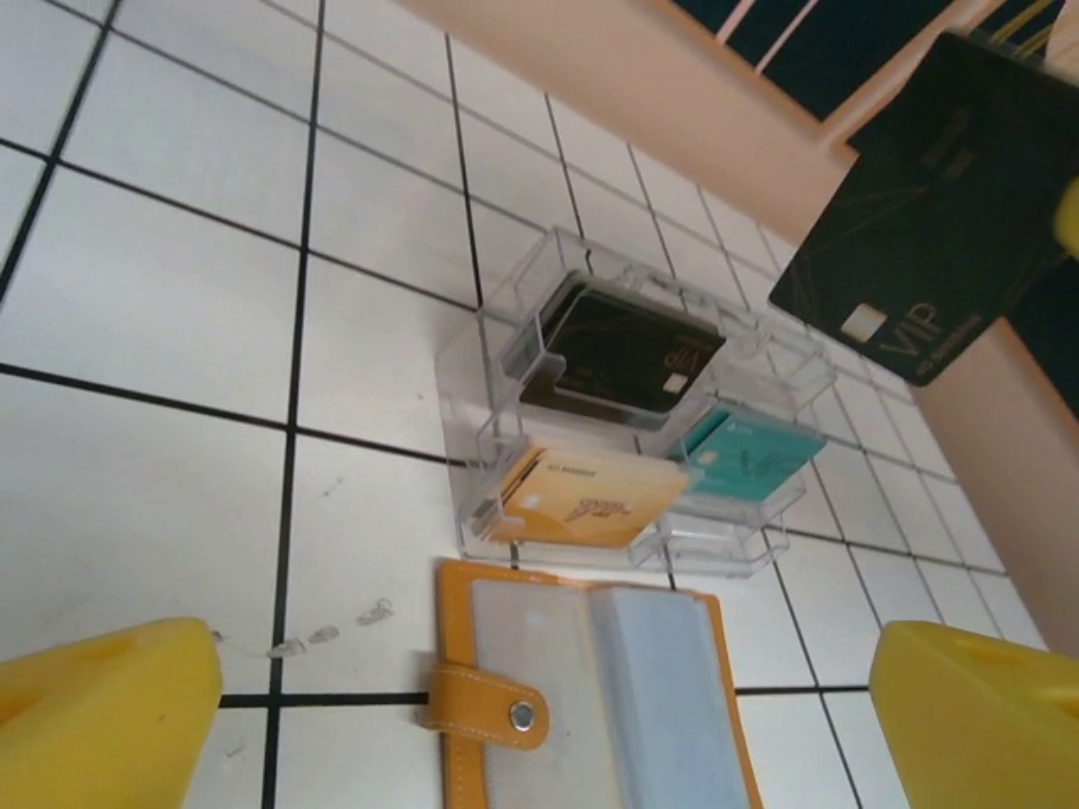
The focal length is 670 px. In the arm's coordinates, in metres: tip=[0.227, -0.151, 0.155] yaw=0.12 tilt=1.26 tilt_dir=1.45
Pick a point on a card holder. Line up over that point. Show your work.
Card holder: at (582, 695)
Going straight down, the gripper lands: below the picture
Gap right in the picture ≈ 0.119 m
Gap up in the picture ≈ 0.051 m
Picture right, in the arm's axes = (cos(yaw), sin(yaw)) = (cos(0.12), sin(0.12)) = (0.993, 0.120)
Picture up, in the arm's axes = (-sin(yaw), cos(yaw)) = (-0.120, 0.993)
Move = gap right × picture right + gap up × picture up = 0.119 × (0.993, 0.120) + 0.051 × (-0.120, 0.993) = (0.112, 0.065) m
Goal = tip + move = (0.227, -0.151) + (0.112, 0.065) = (0.339, -0.086) m
Length of the move = √(0.112² + 0.065²) = 0.129 m
Lined up before the move (within 0.02 m)? 0.129 ≥ 0.02, so no
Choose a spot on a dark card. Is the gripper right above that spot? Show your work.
Dark card: at (931, 240)
Going straight down, the gripper lands: below the picture
Gap right in the picture ≈ 0.084 m
Gap up in the picture ≈ 0.108 m
Picture right, in the arm's axes = (cos(yaw), sin(yaw)) = (cos(0.12), sin(0.12)) = (0.993, 0.120)
Picture up, in the arm's axes = (-sin(yaw), cos(yaw)) = (-0.120, 0.993)
Move = gap right × picture right + gap up × picture up = 0.084 × (0.993, 0.120) + 0.108 × (-0.120, 0.993) = (0.070, 0.117) m
Goal = tip + move = (0.227, -0.151) + (0.070, 0.117) = (0.297, -0.034) m
Length of the move = √(0.070² + 0.117²) = 0.136 m
Lined up (within 0.02 m)? 0.136 ≥ 0.02, so no
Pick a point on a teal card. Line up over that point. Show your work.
Teal card: at (751, 454)
Going straight down, the gripper lands: below the picture
Gap right in the picture ≈ 0.192 m
Gap up in the picture ≈ 0.169 m
Picture right, in the arm's axes = (cos(yaw), sin(yaw)) = (cos(0.12), sin(0.12)) = (0.993, 0.120)
Picture up, in the arm's axes = (-sin(yaw), cos(yaw)) = (-0.120, 0.993)
Move = gap right × picture right + gap up × picture up = 0.192 × (0.993, 0.120) + 0.169 × (-0.120, 0.993) = (0.170, 0.191) m
Goal = tip + move = (0.227, -0.151) + (0.170, 0.191) = (0.397, 0.040) m
Length of the move = √(0.170² + 0.191²) = 0.256 m
Lined up before the move (within 0.02 m)? 0.256 ≥ 0.02, so no
